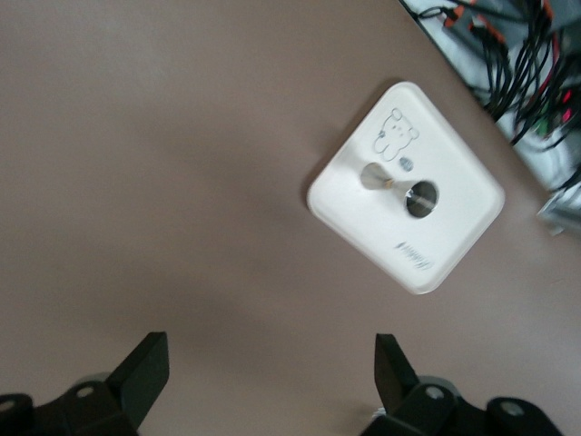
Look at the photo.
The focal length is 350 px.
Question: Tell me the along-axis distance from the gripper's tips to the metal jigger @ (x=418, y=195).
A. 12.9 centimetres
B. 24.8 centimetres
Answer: B

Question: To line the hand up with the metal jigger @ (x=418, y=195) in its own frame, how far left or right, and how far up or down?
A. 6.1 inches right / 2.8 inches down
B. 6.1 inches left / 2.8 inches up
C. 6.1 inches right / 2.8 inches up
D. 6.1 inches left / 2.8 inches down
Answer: C

